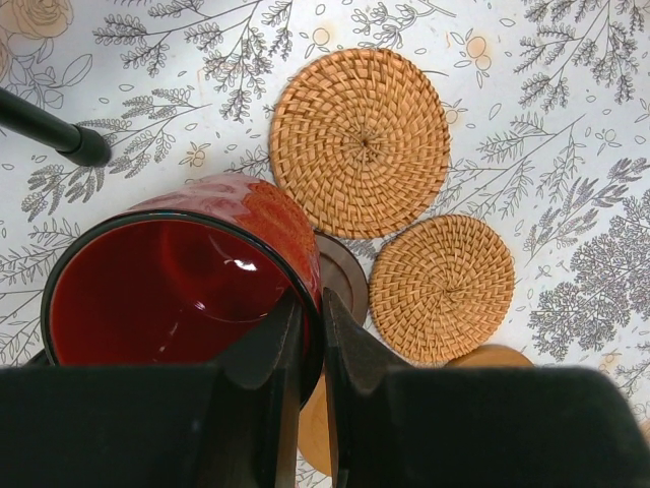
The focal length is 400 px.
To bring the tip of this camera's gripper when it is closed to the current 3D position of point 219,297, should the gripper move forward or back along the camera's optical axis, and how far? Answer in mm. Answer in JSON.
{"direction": "forward", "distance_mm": 37}

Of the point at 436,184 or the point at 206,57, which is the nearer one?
the point at 206,57

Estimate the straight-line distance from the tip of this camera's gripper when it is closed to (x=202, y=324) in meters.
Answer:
0.06

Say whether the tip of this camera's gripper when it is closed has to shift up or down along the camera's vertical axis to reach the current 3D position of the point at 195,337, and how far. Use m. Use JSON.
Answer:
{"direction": "down", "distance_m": 0.021}

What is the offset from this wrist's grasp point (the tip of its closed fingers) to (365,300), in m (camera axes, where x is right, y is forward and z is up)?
(0.031, 0.095, -0.014)

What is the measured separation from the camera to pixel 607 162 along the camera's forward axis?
265mm

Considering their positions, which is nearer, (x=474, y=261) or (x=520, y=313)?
(x=474, y=261)

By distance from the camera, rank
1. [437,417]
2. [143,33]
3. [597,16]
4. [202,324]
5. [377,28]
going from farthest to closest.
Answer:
[597,16], [377,28], [143,33], [202,324], [437,417]

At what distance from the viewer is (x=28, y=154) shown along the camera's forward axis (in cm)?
20.2

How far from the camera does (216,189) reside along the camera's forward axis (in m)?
0.15

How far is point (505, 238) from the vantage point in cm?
26.2

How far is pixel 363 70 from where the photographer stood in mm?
220

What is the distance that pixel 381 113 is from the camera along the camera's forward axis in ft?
0.74

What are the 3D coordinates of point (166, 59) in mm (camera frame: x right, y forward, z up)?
(-79, 205, 98)

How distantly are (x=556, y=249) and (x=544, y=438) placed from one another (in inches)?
11.10

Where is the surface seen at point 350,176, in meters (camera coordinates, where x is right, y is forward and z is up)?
(0.019, 0.230, 0.041)

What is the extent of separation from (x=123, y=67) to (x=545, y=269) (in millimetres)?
287

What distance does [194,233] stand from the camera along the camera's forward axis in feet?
0.58

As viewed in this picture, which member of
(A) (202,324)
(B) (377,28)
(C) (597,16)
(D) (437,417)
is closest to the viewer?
(D) (437,417)

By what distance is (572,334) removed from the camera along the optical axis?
11.32 inches

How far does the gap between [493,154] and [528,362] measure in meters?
0.15

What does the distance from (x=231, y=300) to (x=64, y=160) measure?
0.12 metres

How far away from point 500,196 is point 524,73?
0.249 ft

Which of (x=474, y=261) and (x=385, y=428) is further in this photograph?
(x=474, y=261)

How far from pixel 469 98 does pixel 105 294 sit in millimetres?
222

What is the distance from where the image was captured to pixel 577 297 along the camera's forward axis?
28.2cm

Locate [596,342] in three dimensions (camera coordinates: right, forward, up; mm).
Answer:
(208, 293, -70)
